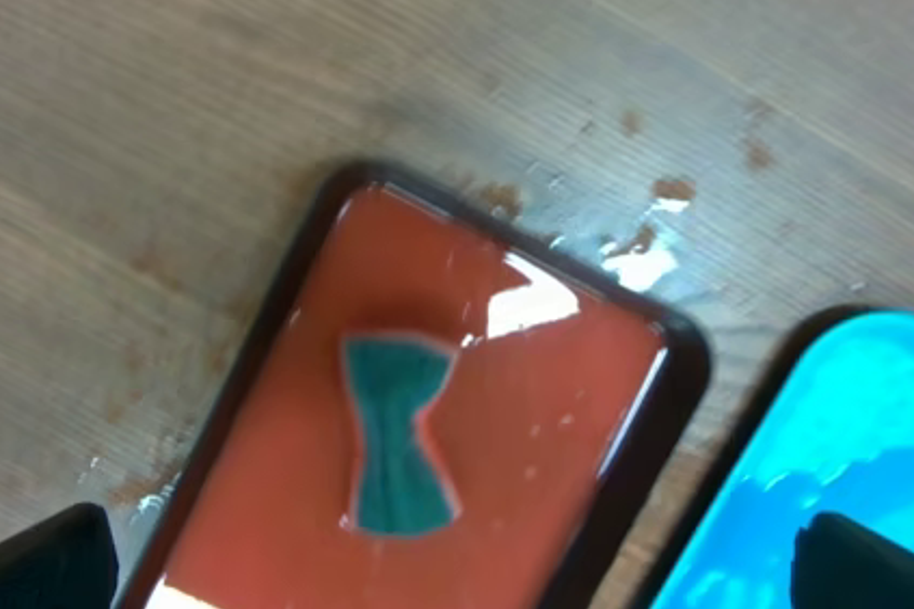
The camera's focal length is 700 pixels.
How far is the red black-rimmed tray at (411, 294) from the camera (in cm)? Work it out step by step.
Real size ≈ 19.8 cm
Edge pixels: (218, 405), (581, 587)
Size in pixels = √((581 − 218)² + (587 − 405)²) = 406 px
Depth = focal length × real size / size in pixels = 700 × 19.8 / 406 = 34.1 cm
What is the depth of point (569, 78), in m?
0.331
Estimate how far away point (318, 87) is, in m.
0.324
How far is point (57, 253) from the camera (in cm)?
32.3
